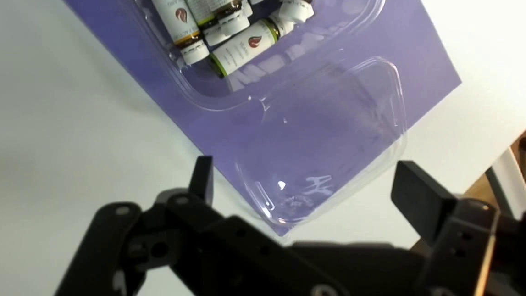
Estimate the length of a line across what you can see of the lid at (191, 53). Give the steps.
Real size ≈ 2.1 cm
Edge pixels: (183, 58), (206, 46)
Size in pixels = √((206 - 183)² + (58 - 46)²) = 26 px
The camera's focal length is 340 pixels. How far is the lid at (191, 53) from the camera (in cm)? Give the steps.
Depth = focal length × real size / size in pixels = 340 × 2.1 / 26 = 27.5 cm
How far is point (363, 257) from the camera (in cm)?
9.2
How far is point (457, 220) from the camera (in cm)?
10.1
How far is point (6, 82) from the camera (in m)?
0.272
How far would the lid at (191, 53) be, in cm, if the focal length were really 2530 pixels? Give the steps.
Depth = focal length × real size / size in pixels = 2530 × 2.1 / 26 = 204.3 cm
